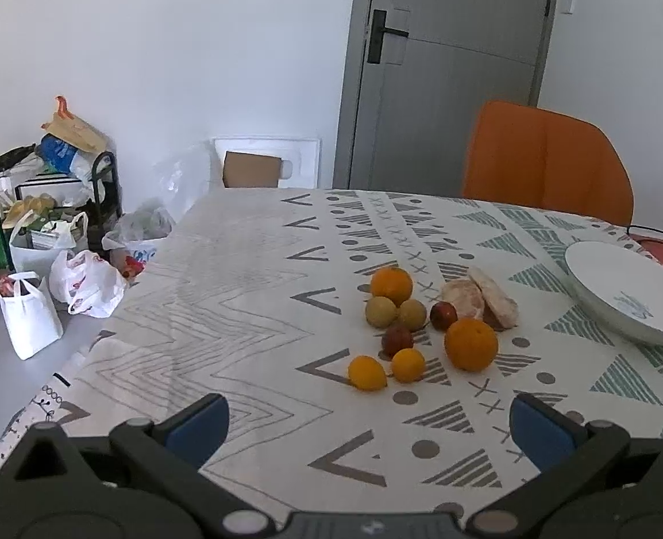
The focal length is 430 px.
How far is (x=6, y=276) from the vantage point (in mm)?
1164

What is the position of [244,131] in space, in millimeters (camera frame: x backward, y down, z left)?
(-1736, -586, 377)

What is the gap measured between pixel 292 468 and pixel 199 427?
139 mm

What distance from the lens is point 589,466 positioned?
0.066m

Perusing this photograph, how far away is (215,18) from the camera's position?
1488mm

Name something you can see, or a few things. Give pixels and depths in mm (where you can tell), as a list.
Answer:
- empty white plate [594, 286]
- orange chair [546, 165]: 911 mm

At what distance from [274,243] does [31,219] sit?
156.8cm

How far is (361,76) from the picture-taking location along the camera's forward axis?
64.70 inches

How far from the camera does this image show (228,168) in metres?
1.759

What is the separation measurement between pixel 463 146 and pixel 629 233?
1.225 meters

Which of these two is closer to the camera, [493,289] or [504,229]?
[493,289]

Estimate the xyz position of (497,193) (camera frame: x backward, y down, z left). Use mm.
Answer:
(-852, -166, -349)

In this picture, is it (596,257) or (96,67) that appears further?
(96,67)

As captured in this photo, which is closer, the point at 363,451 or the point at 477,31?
the point at 363,451

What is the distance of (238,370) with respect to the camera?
0.984 feet

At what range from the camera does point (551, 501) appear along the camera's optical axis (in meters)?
0.058

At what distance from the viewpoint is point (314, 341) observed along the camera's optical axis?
337 mm

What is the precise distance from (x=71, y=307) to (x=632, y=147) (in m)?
2.045
